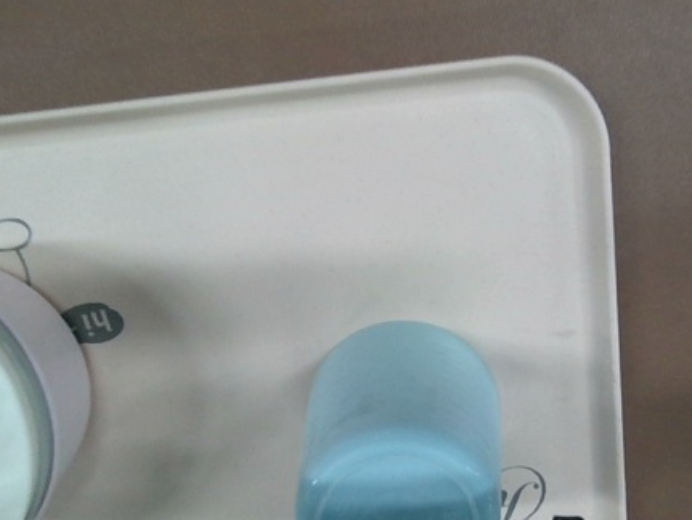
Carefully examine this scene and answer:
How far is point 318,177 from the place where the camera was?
23.3cm

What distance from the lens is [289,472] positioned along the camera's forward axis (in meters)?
0.250

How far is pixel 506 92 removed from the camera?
0.727 ft

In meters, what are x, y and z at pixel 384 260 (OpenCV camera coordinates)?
(0.015, 0.000, 0.234)

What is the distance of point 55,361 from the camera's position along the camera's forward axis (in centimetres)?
21.8

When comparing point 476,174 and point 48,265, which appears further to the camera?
point 48,265

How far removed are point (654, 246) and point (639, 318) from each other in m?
0.028

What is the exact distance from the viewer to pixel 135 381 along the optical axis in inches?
9.86

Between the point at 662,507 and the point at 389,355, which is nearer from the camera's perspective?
the point at 389,355

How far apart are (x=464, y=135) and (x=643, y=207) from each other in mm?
73

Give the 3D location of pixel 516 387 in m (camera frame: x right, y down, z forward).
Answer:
(0.066, 0.050, 0.236)

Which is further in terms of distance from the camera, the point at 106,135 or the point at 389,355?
the point at 106,135

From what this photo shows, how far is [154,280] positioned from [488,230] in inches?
5.02

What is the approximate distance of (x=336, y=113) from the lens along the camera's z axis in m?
0.229

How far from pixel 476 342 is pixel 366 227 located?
6.1 cm

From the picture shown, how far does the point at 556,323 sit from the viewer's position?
23.1 cm

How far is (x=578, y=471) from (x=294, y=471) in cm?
11.5

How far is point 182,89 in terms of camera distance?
0.235m

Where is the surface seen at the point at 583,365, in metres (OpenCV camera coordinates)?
(0.092, 0.041, 0.232)

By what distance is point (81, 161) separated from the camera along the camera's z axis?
24.1 cm

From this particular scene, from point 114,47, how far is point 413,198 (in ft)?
0.392
